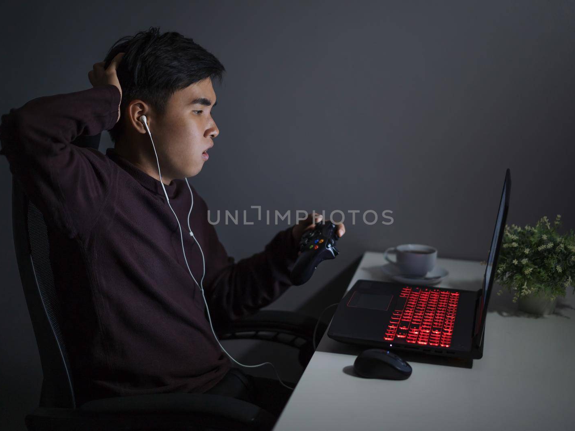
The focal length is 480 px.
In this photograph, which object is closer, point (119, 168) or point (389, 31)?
point (119, 168)

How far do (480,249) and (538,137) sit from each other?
1.19ft

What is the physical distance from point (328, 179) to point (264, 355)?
682mm

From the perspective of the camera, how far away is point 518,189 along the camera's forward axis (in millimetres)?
1382

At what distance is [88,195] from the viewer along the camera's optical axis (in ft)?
2.80

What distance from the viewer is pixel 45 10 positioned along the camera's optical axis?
160 centimetres

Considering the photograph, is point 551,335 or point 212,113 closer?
point 551,335

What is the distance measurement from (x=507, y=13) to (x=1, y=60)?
5.31 ft

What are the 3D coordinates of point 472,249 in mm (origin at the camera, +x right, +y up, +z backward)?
(564, -104, -1450)

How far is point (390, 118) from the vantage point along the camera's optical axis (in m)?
1.42

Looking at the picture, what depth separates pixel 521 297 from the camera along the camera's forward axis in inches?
42.4

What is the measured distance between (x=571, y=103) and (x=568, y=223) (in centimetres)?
34

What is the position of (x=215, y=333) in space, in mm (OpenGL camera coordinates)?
(-184, -304, -1237)

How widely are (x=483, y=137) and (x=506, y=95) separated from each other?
13 centimetres

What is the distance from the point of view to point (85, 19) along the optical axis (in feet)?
5.20

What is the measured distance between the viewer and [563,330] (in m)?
0.98

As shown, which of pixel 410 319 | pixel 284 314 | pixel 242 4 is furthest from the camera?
pixel 242 4

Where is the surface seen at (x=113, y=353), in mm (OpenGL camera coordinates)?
(-332, -263, -921)

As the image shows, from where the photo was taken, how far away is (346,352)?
0.88 metres

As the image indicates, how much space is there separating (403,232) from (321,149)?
36 centimetres

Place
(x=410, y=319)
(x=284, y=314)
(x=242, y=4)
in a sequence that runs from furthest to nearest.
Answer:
(x=242, y=4)
(x=284, y=314)
(x=410, y=319)

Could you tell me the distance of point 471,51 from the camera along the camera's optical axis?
133cm

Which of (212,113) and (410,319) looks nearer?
(410,319)
